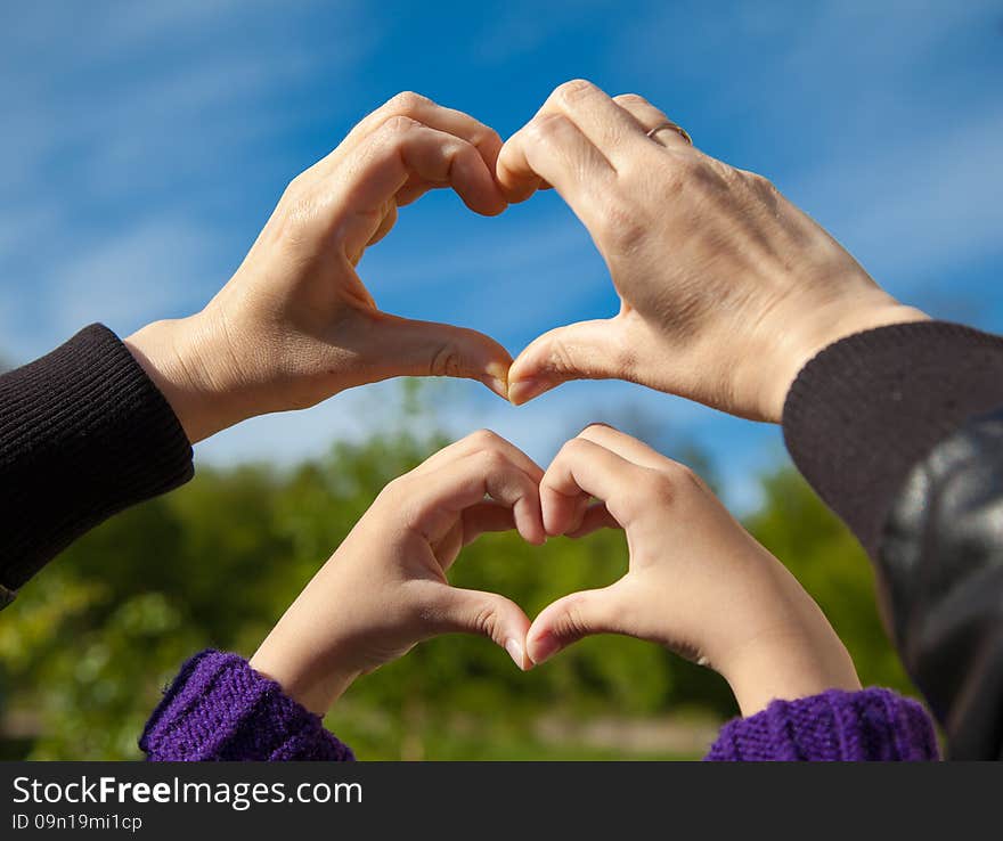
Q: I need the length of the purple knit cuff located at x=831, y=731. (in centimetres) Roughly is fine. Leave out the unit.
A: 7
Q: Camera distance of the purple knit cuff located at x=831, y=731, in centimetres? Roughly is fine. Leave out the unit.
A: 47
